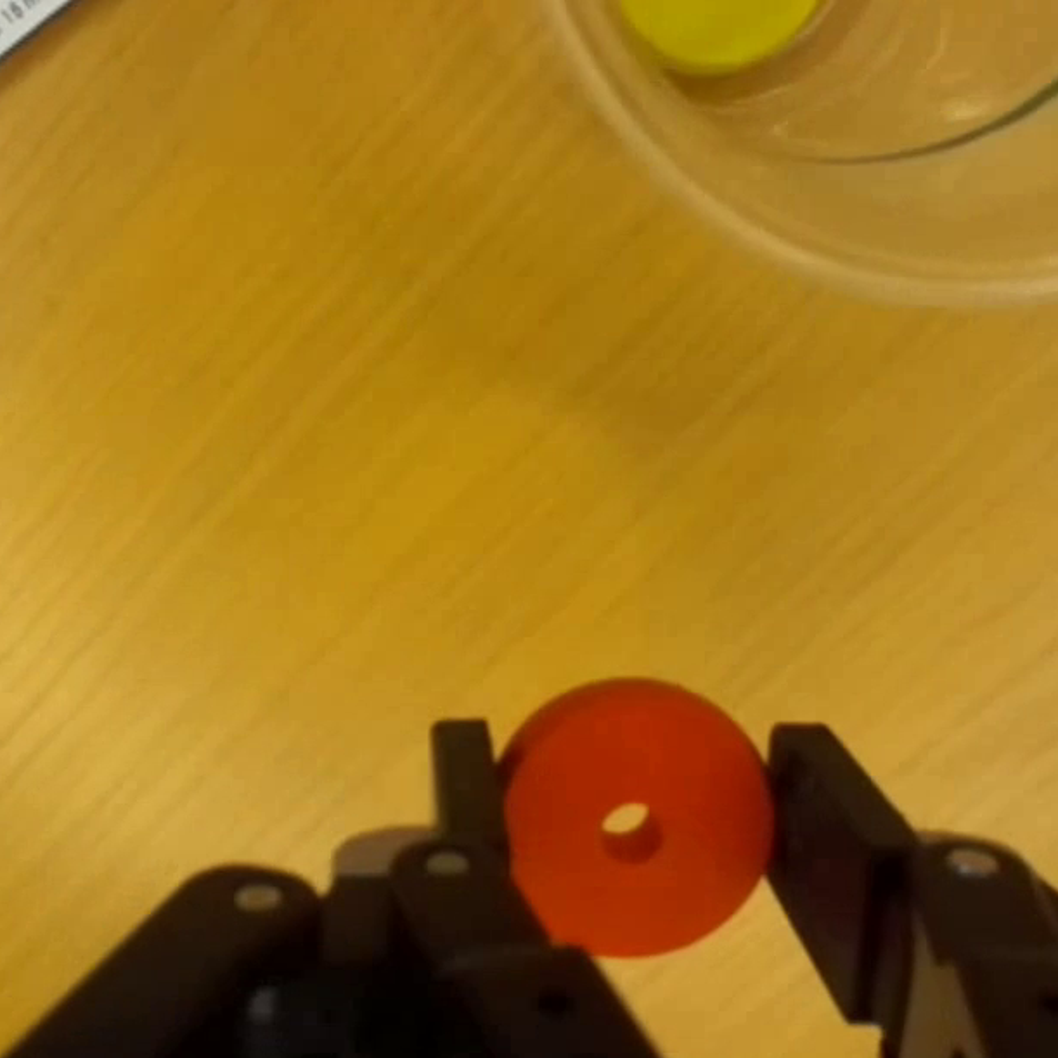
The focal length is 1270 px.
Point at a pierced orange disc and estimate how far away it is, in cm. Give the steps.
Location: (627, 764)
Edges: (620, 681), (657, 952)
Apparent span = √((657 − 620)² + (952 − 681)²) = 274 px
Physical span ≈ 3.6 cm
Distance = focal length × physical span ÷ apparent span = 1270 × 3.6 ÷ 274 = 16.7 cm
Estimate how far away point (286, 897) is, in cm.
11.8
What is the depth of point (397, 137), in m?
0.22
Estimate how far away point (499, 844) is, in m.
0.13
